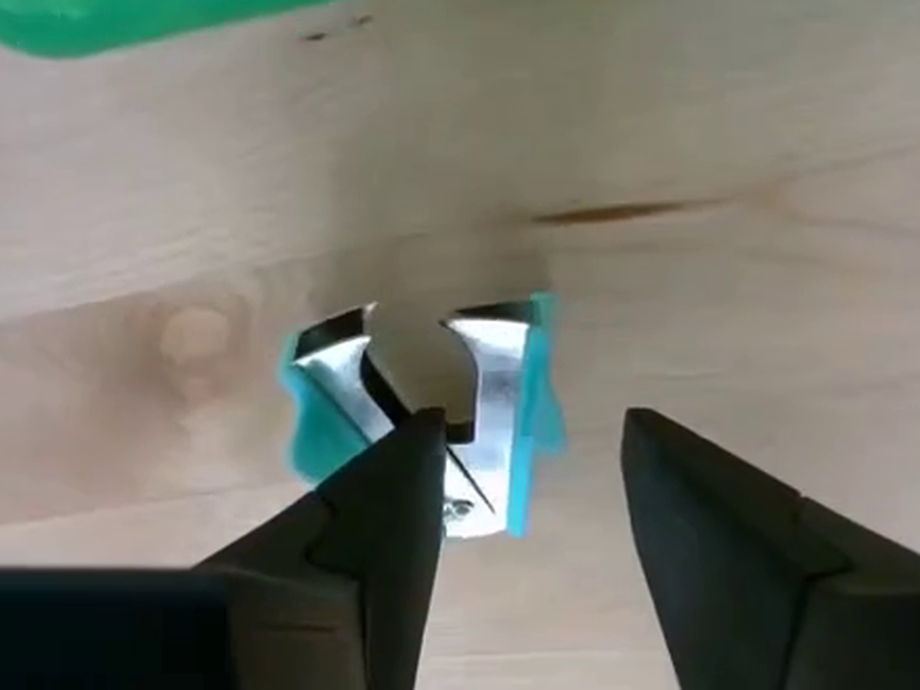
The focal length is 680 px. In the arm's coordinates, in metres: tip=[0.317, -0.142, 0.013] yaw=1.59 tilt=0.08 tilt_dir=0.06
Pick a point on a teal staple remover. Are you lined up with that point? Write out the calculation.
Teal staple remover: at (495, 407)
Going straight down, the gripper lands at: (525, 393)
Offset right in the picture ≈ -0.006 m
Offset up in the picture ≈ -0.003 m
Picture right, in the arm's axes = (cos(yaw), sin(yaw)) = (cos(1.59), sin(1.59)) = (-0.019, 1.000)
Picture up, in the arm's axes = (-sin(yaw), cos(yaw)) = (-1.000, -0.019)
Move = offset right * picture right + offset up * picture up = -0.006 * (-0.019, 1.000) + (-0.003) * (-1.000, -0.019) = (0.003, -0.006) m
Target = tip + move = (0.317, -0.142) + (0.003, -0.006) = (0.320, -0.148) m
Distance to move = sqrt(0.003^2 + (-0.006)^2) = 0.007 m
Lined up (within 0.02 m)? 0.007 < 0.02, so yes
